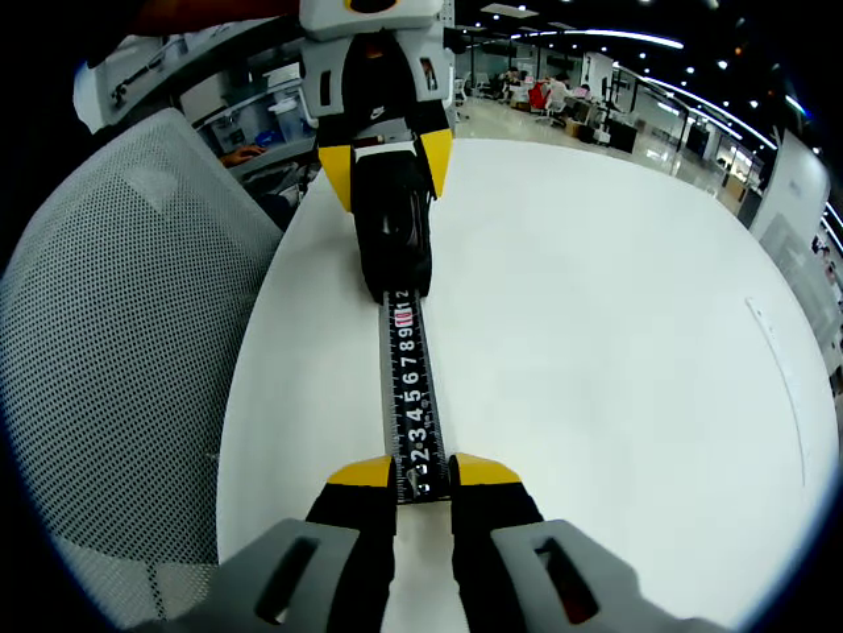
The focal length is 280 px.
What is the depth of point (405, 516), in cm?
10.8
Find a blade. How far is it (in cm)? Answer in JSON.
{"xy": [410, 383], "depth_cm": 13.8}
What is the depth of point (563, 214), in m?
0.262
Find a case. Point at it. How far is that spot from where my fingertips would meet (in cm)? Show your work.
Where the fingertips would meet: pixel (434, 454), depth ≈ 12.5 cm
Case: pixel (397, 239), depth ≈ 15.4 cm
Ahead = object depth - fingertip depth = 15.4 - 12.5 = 2.9 cm
Right of the fingertips ≈ -2.1 cm
Down from the fingertips ≈ -11.2 cm
Distance = sqrt(ahead^2 + right^2 + down^2) = sqrt(2.9^2 + (-2.1)^2 + (-11.2)^2) = 11.8 cm
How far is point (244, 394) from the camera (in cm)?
14.8
